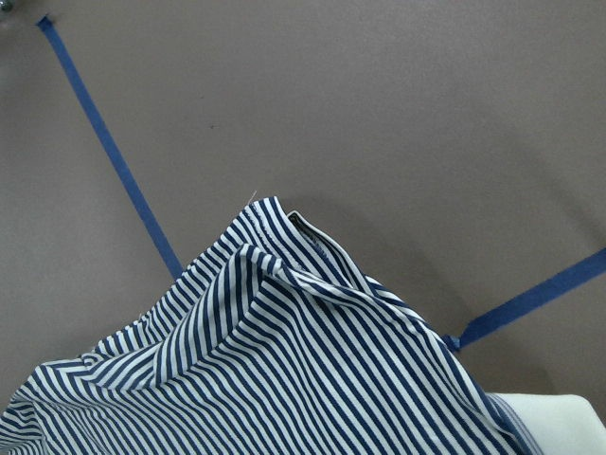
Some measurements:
how far apart the surface at (x=8, y=418) and the surface at (x=463, y=307) Answer: 31.2 cm
Does the camera see the surface at (x=463, y=307) at a greater distance than the surface at (x=8, y=418)? Yes or no? Answer: no
How far back from the lens is the surface at (x=581, y=168)? Answer: 21.4 cm
Find the depth of the surface at (x=365, y=154). Answer: 25.1 cm
depth of the surface at (x=108, y=293) Answer: 30.9 cm
From the camera, how far is the surface at (x=49, y=298)? Answer: 32.7 cm
